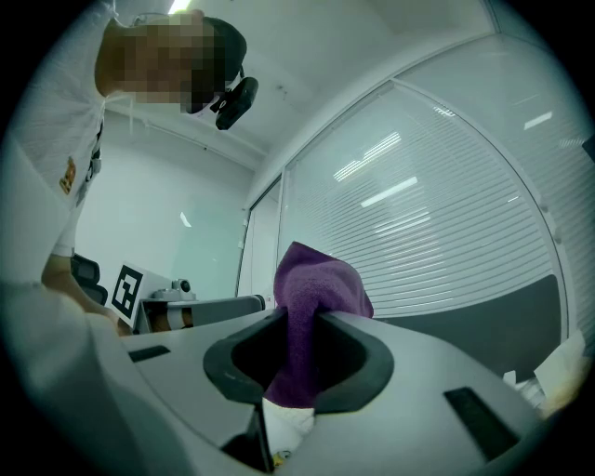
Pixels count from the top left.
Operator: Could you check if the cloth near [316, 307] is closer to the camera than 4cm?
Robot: No
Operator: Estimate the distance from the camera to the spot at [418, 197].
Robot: 41.6cm
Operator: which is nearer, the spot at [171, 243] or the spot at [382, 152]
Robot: The spot at [382, 152]
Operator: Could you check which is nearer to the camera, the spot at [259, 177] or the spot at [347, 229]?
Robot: The spot at [347, 229]
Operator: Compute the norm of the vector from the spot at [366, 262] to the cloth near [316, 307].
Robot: 49.9cm
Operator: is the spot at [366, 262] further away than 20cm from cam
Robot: Yes
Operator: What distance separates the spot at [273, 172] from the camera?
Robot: 154.8cm
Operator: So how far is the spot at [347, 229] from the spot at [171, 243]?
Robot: 184.5cm
